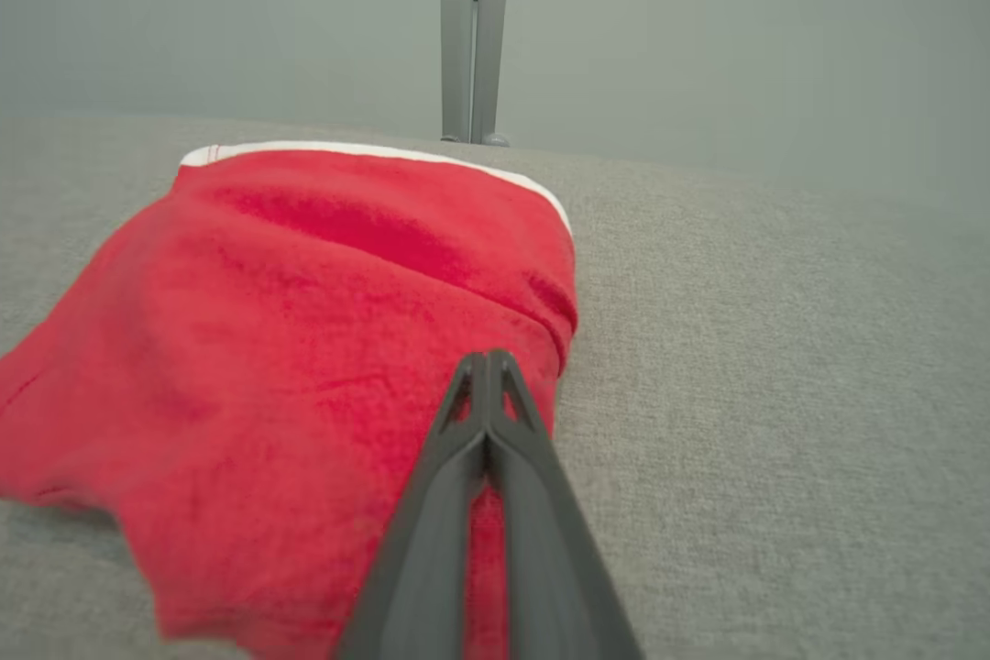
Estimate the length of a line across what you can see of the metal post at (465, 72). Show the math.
Actual size ≈ 7.3 cm
Edges: (441, 73), (499, 72)
Size in pixels = √((499 - 441)² + (73 - 72)²) = 58 px
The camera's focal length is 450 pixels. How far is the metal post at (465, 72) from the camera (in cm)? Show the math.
Distance from the camera = focal length · actual size / size in pixels = 450 · 7.3 / 58 = 56.6 cm
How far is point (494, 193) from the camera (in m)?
0.161
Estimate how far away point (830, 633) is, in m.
0.114
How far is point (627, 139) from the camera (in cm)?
60.2
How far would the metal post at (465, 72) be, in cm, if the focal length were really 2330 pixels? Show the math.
Distance from the camera = focal length · actual size / size in pixels = 2330 · 7.3 / 58 = 293.3 cm
